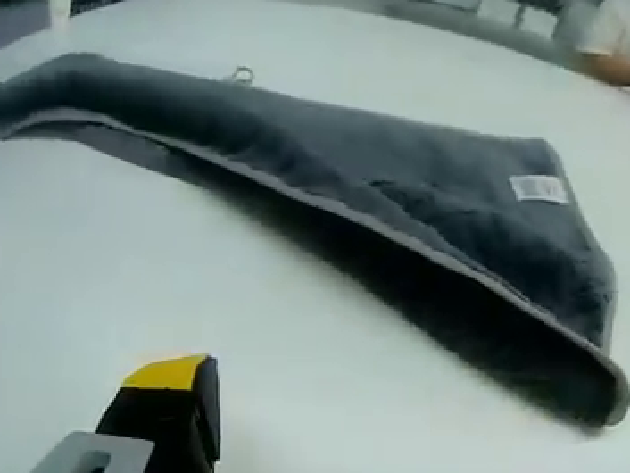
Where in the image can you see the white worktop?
(45, 286)

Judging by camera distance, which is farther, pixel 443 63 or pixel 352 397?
pixel 443 63

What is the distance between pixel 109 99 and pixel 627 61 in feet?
4.438

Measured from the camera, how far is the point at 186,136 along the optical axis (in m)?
0.267

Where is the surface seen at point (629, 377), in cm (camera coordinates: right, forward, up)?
(17.1, 15.1, -9.1)

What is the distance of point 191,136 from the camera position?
10.41 inches

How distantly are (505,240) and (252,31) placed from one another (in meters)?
0.596

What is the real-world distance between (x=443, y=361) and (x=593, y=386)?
7.7 cm

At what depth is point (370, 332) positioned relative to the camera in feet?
0.607

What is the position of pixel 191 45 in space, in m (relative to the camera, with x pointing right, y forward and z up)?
(-0.211, 0.518, 0.283)

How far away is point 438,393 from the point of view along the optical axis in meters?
0.159

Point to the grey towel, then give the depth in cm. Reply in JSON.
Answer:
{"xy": [366, 206], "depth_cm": 20.4}

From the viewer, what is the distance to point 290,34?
23.82 inches

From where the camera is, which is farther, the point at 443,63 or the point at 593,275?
the point at 443,63

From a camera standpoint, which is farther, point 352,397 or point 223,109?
point 223,109

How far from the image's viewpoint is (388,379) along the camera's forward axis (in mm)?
165

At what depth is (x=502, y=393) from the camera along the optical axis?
15.7 cm

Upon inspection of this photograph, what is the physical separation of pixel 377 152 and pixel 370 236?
0.093 m

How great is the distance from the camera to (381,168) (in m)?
0.276
